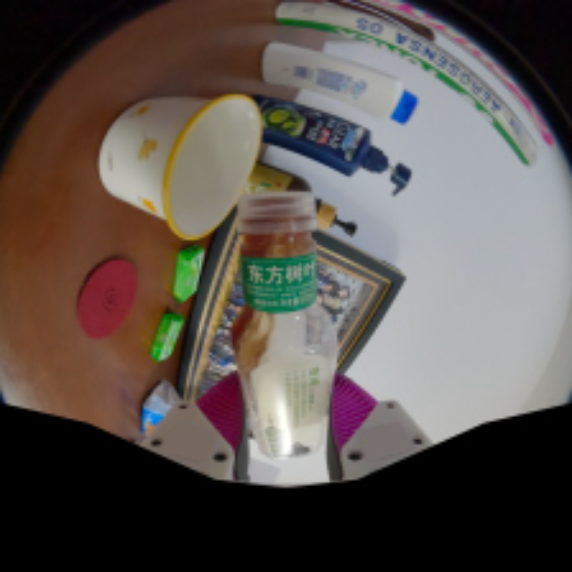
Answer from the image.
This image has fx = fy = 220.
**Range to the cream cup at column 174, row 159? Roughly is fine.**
About 8 centimeters from the camera.

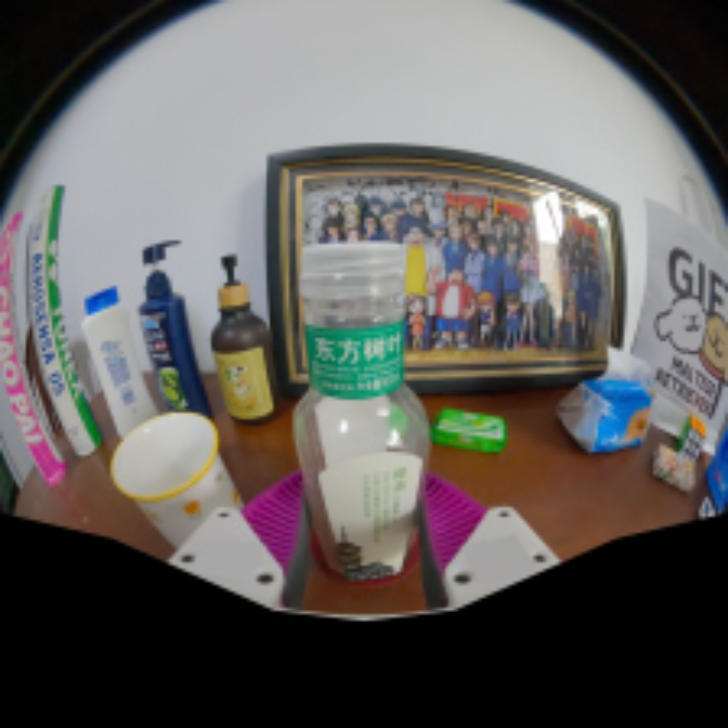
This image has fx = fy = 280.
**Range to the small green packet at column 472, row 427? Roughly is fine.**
About 29 centimeters from the camera.

